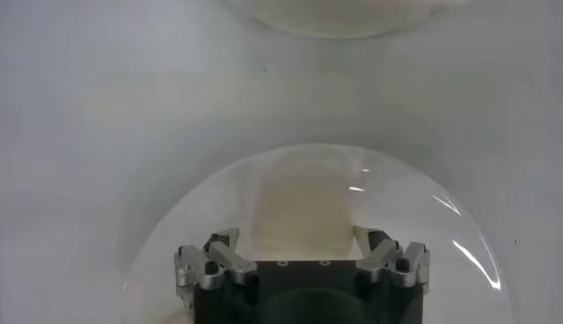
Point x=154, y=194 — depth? approximately 23.9 cm
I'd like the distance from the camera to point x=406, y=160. approximately 25.0 cm
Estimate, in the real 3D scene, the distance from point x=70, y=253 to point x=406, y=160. approximately 29.2 cm
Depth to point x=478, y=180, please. approximately 25.4 cm
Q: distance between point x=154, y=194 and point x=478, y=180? approximately 28.0 cm
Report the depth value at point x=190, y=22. approximately 24.3 cm
